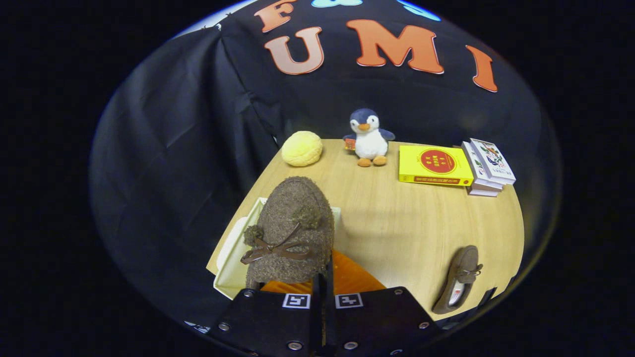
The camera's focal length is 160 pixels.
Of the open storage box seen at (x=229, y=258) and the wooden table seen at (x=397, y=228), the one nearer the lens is the open storage box.
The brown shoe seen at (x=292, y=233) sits 0.116 m from the camera.
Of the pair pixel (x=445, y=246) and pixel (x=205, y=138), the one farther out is pixel (x=205, y=138).
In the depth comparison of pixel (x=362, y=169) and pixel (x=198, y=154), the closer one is pixel (x=362, y=169).
